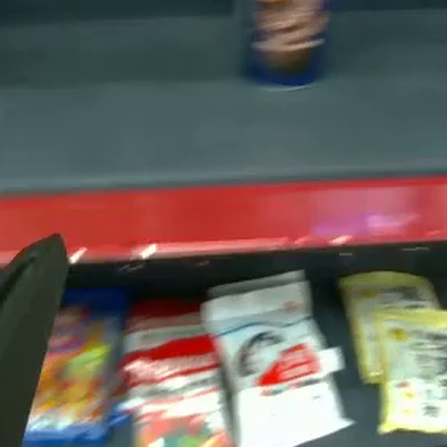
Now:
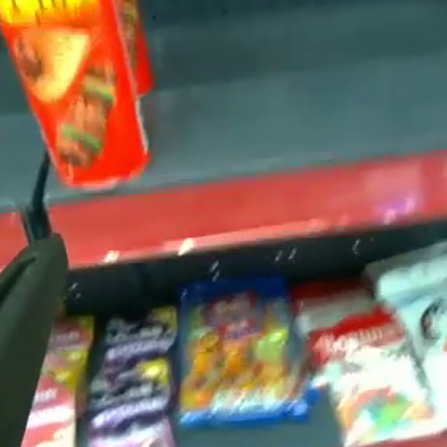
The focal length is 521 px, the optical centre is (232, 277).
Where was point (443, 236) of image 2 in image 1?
[299, 266]
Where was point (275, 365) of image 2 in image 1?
[82, 385]
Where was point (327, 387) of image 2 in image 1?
[131, 412]
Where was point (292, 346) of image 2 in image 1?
[109, 366]
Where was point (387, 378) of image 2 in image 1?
[193, 408]
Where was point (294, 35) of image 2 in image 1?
[66, 49]
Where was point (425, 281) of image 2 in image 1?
[254, 310]
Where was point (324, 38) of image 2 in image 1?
[91, 55]
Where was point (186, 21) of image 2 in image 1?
out of view
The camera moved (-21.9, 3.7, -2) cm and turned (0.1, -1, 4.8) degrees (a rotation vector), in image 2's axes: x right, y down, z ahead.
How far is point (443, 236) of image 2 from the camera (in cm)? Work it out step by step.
Match in image 1: (299, 266)
Lens distortion: small
Corrected for the turn = (299, 266) rotated by (-0.1, 1, -4.8) degrees = (307, 261)
Parallax in x = 307 − 443 = -136 px
Pixels from centre = 307 − 232 = 75 px
Depth = (focal length × move right − pixels from centre × move ahead) / parallax = (521 × (-21.9) − 75 × (-2)) / (-136) = (-11409.9 − (-150)) / (-136) = -11259.9 / (-136) = 82.8 cm
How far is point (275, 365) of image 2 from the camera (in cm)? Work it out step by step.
Match in image 1: (82, 385)
Lens distortion: small
Corrected for the turn = (82, 385) rotated by (-0.1, 1, -4.8) degrees = (101, 397)
Parallax in x = 101 − 275 = -174 px
Pixels from centre = 101 − 232 = -131 px
Depth = (focal length × move right − pixels from centre × move ahead) / parallax = (521 × (-21.9) − (-131) × (-2)) / (-174) = (-11409.9 − 262) / (-174) = -11671.9 / (-174) = 67.1 cm
